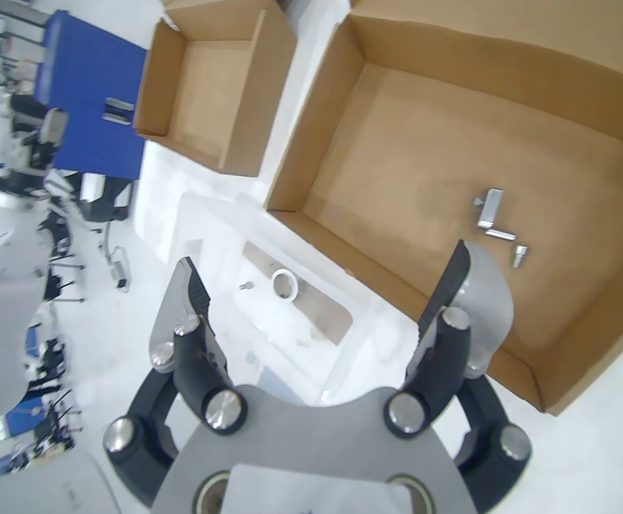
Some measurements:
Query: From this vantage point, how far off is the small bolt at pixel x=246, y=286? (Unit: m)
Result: approx. 0.404 meters
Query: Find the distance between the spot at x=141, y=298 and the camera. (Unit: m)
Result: approx. 2.245 meters
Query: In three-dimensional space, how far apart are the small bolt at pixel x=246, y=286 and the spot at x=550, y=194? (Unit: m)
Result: approx. 0.381 meters
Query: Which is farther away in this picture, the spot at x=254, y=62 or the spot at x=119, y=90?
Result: the spot at x=119, y=90
